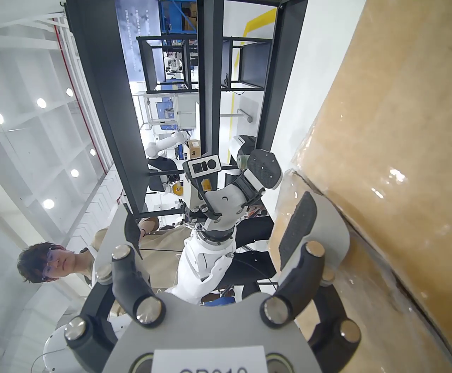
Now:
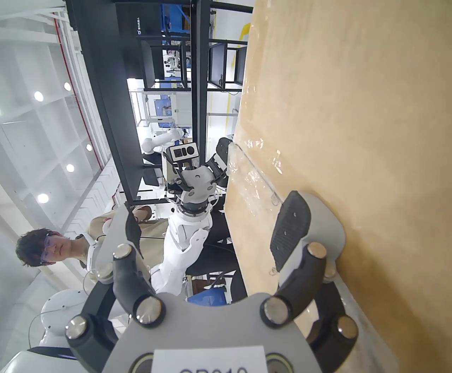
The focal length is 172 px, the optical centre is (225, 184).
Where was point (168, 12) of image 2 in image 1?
[168, 14]
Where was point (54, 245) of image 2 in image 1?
[57, 259]
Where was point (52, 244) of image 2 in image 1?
[55, 259]
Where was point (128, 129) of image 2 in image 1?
[132, 133]
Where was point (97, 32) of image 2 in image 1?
[95, 29]
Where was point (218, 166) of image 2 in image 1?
[251, 185]
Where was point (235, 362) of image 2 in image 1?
on the gripper
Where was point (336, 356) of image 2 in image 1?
on the gripper
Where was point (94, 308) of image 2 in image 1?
on the gripper
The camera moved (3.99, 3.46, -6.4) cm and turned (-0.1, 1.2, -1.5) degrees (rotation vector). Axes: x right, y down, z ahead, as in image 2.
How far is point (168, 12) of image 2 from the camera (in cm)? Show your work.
Match in image 1: (168, 14)
Lens distortion: too large to triangulate
Depth ≈ 264.0 cm
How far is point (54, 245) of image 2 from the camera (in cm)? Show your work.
Match in image 1: (57, 259)
Lens distortion: too large to triangulate
Depth ≈ 86.1 cm
